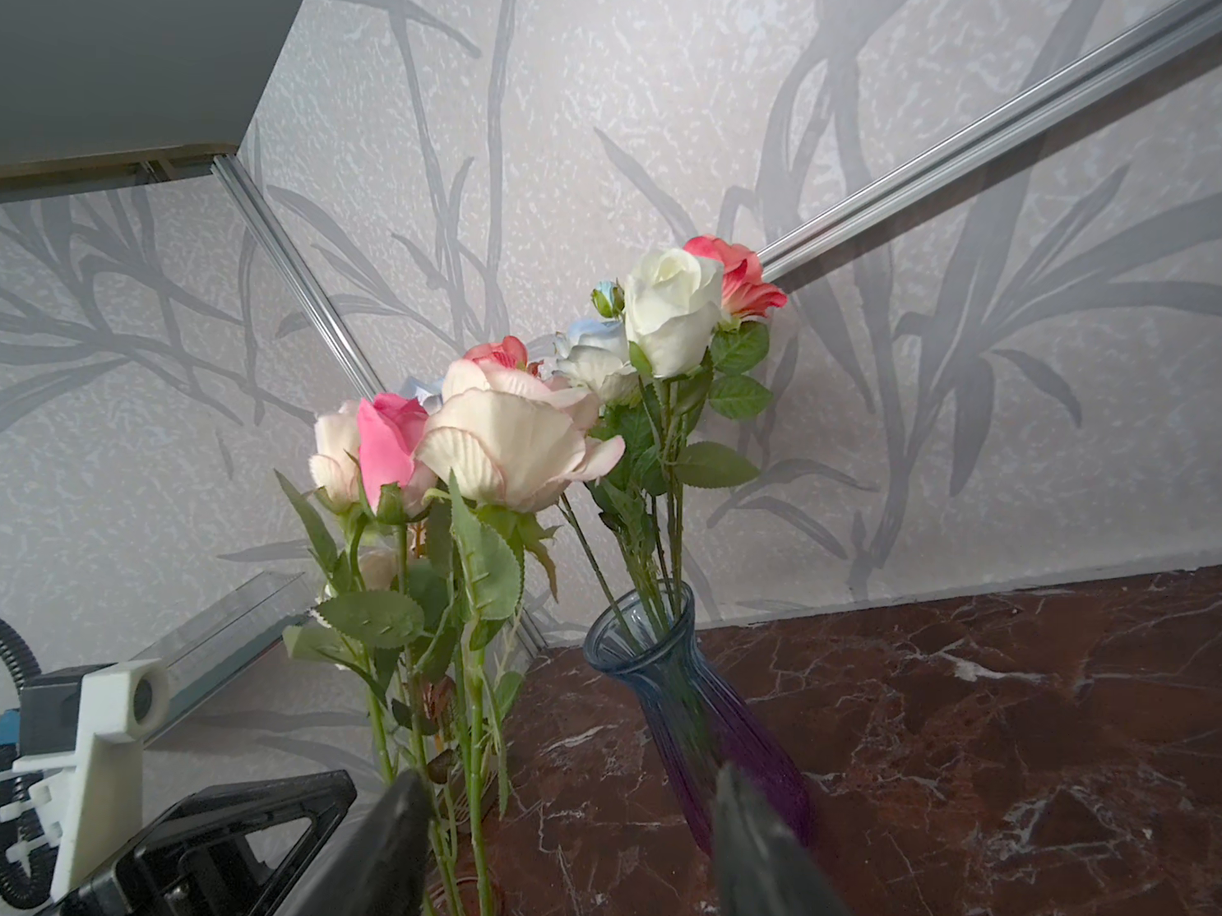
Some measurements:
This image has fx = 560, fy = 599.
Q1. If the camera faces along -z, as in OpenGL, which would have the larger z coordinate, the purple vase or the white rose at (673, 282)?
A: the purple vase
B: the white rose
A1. B

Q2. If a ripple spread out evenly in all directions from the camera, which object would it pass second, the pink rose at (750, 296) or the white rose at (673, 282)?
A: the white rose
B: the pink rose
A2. B

